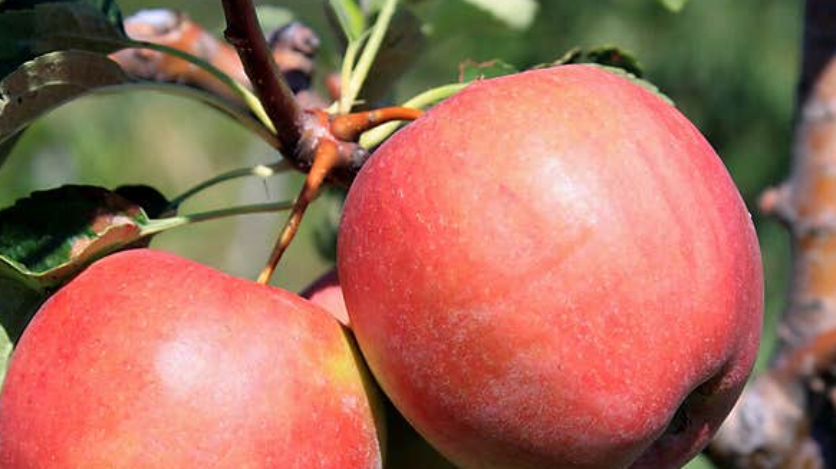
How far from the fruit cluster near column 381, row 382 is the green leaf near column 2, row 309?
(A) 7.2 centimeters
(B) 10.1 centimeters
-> A
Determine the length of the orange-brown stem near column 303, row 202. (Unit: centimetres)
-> 2.9 centimeters
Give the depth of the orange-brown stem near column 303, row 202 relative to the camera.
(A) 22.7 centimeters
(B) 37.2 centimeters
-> B
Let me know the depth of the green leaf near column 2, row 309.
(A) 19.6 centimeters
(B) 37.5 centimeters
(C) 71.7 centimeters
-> B
